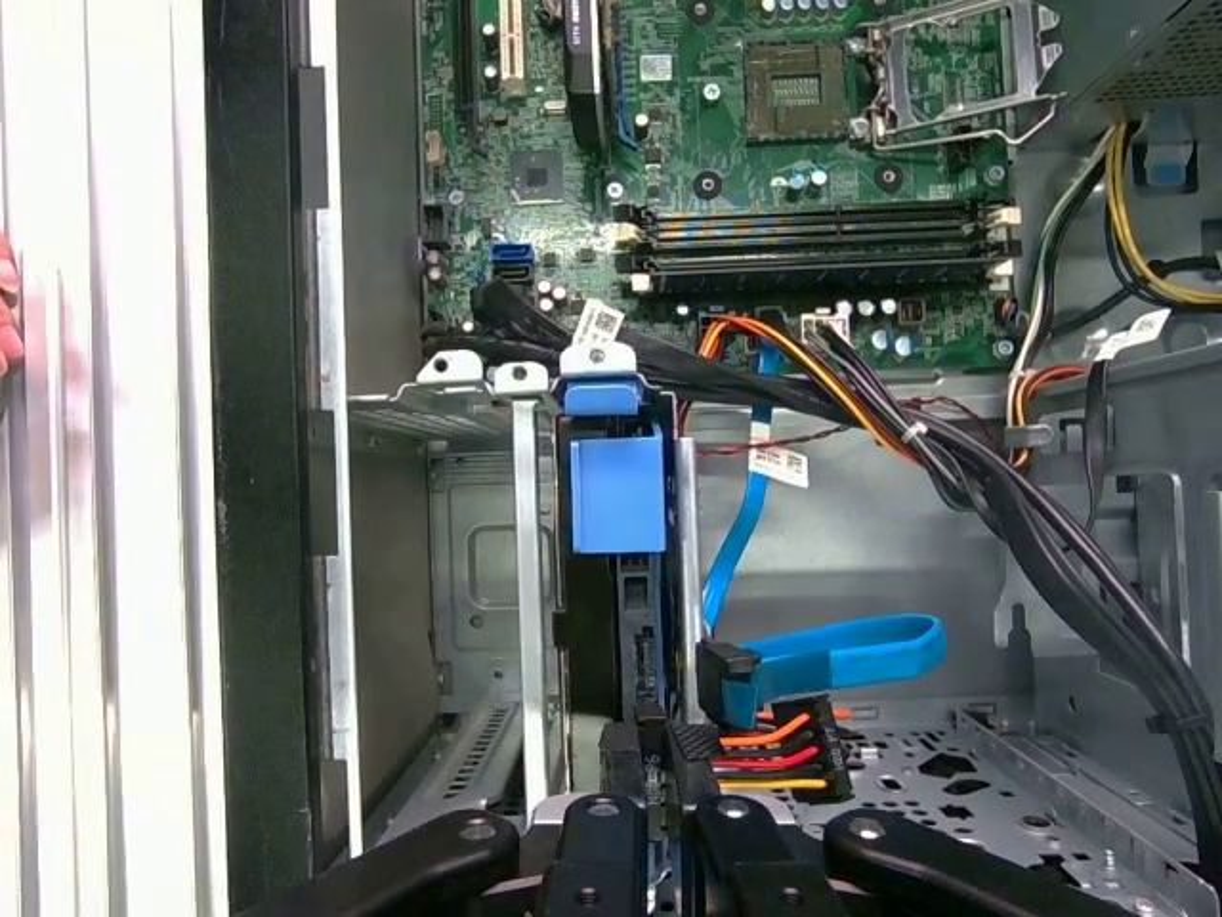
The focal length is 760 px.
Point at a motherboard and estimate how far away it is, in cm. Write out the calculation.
Position in the image: (669, 161)
Endpoints: (424, 185), (1009, 185)
Size in the image = 1009 - 424 = 585 px
Physical size: about 24.5 cm
Distance from the camera = focal length * physical size / size in the image = 760 * 24.5 / 585 = 31.8 cm
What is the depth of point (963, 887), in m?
0.089
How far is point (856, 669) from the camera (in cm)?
19.6
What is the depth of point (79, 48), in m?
0.346
